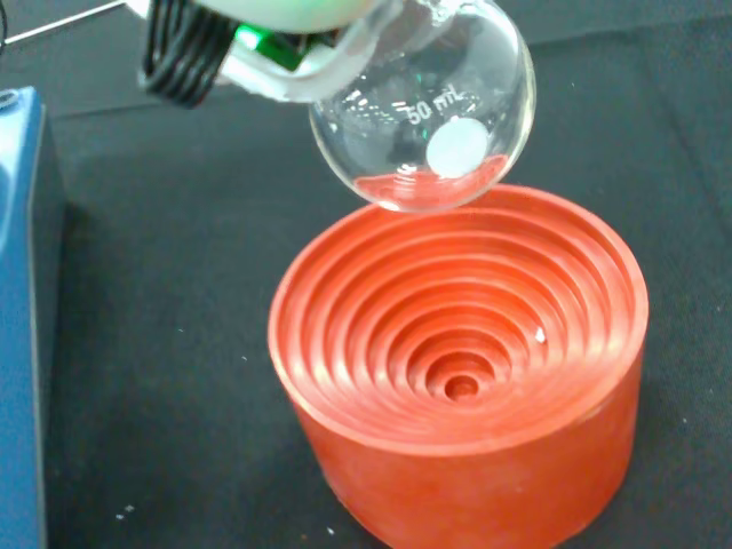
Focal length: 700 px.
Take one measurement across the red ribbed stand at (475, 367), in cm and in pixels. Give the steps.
True size ≈ 8.5 cm
Edges: (275, 367), (641, 367)
Apparent size = 641 - 275 = 366 px
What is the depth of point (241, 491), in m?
0.206
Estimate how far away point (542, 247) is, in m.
0.196
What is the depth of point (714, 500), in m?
0.178
